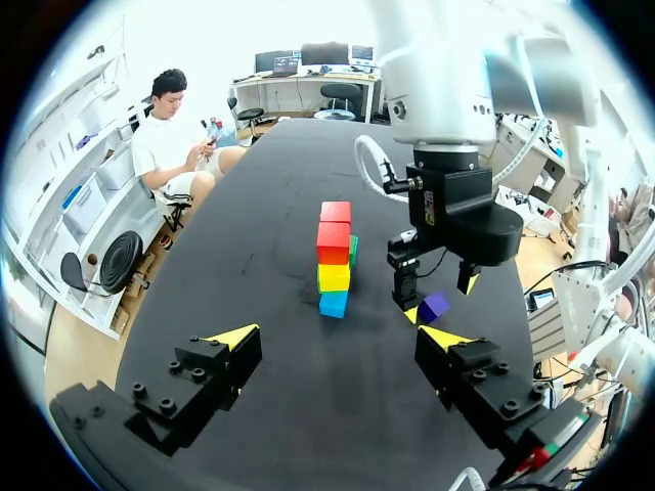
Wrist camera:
Held up as a printed transparency and seen from its reverse side, which side of the purple cube seen at (435, 306) would the red cube seen at (333, 240) be on, right or left?
(A) left
(B) right
B
Counting pixel columns from the left edge, does the purple cube seen at (435, 306) sit in a lower-numbered column than the red cube seen at (333, 240)?
(A) no
(B) yes
A
